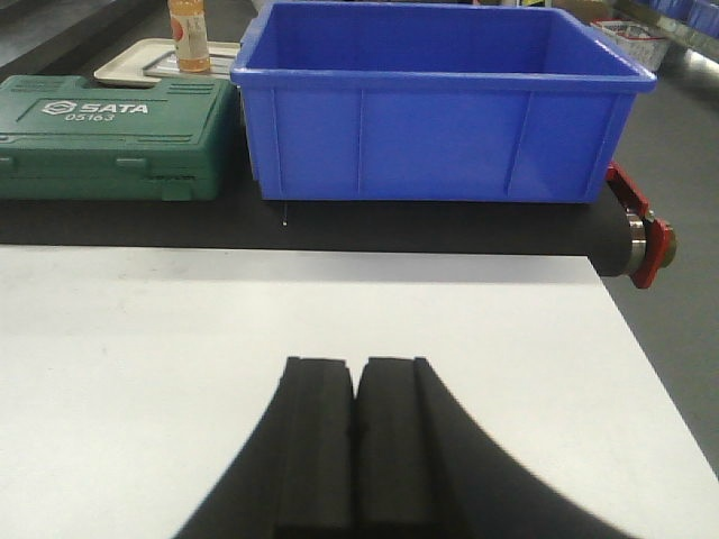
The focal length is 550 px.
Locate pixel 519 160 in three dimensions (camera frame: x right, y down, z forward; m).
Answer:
(0.195, -0.110, 0.675)

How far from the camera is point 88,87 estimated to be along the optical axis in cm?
83.0

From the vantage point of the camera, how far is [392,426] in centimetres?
9.3

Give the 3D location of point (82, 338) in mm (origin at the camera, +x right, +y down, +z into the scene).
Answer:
(-276, 88, 561)

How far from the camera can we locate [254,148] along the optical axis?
0.67 meters

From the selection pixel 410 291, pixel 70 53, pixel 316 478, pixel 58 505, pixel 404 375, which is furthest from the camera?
pixel 70 53

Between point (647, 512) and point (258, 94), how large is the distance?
1.766ft

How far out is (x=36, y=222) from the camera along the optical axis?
0.69m

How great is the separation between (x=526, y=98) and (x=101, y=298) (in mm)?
519

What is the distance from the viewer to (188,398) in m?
0.50

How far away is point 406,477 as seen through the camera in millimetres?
82

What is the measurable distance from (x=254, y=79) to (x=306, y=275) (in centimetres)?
22.6

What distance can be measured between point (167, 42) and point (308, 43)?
47.3 cm

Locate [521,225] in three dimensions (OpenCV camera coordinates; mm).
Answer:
(206, -32, 703)

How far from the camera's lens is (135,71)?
3.516 ft

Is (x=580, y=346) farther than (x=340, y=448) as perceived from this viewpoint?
Yes

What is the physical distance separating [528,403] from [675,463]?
0.12 metres

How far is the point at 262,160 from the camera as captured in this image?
2.216 feet

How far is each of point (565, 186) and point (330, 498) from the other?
2.252 feet

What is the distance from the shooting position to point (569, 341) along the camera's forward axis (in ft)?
1.87

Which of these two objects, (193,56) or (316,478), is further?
(193,56)

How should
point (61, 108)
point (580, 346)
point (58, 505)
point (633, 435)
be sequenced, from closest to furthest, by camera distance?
point (58, 505)
point (633, 435)
point (580, 346)
point (61, 108)

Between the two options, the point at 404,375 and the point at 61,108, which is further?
the point at 61,108
